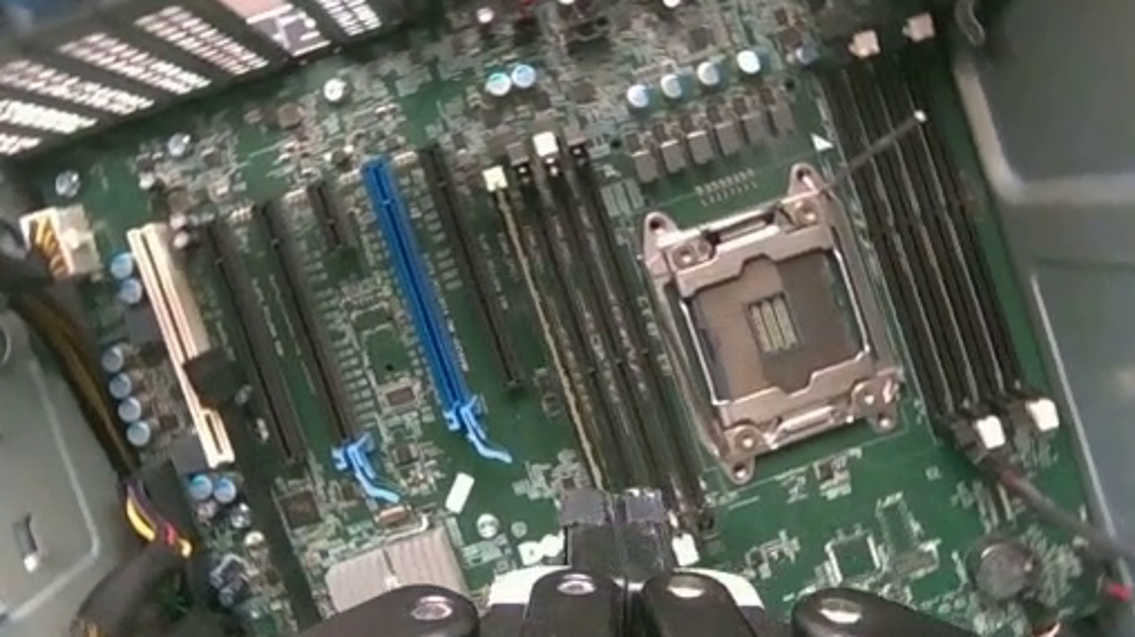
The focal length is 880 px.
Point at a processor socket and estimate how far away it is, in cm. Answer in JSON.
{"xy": [776, 331], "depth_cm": 32.1}
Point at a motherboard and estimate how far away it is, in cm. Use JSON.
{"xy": [649, 224], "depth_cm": 32.0}
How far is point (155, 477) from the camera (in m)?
0.30
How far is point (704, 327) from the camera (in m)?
0.32
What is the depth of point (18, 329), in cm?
27.4
